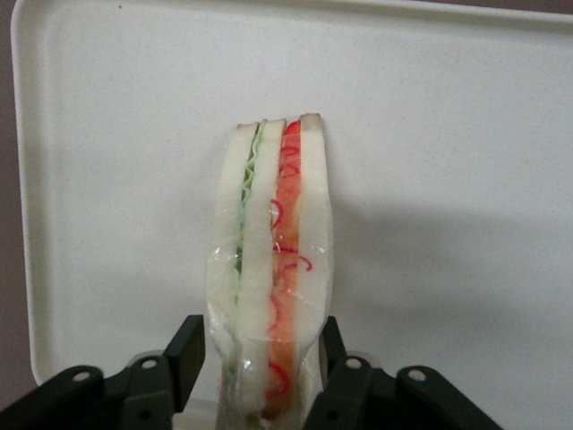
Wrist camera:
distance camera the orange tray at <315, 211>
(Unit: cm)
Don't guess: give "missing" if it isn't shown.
missing
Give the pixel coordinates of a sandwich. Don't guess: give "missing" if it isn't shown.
<268, 224>
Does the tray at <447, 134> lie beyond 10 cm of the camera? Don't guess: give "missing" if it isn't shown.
Yes
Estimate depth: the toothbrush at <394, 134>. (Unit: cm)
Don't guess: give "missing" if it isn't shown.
missing
